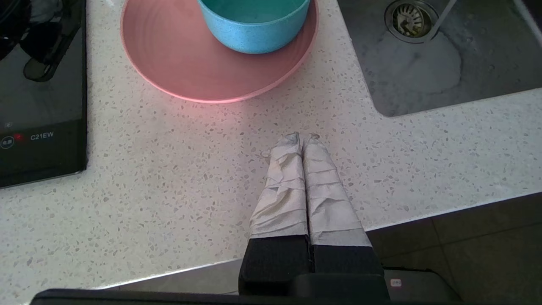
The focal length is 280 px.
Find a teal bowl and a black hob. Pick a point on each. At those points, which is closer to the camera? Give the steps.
Teal bowl: pixel (255, 26), depth ≈ 25.4 cm
Black hob: pixel (42, 23), depth ≈ 31.5 cm
Compare the depths: 25.4 < 31.5
Answer: teal bowl
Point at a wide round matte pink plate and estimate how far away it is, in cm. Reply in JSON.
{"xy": [206, 73], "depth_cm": 28.9}
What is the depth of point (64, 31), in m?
0.311
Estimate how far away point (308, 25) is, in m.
0.288
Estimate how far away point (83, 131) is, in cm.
27.4
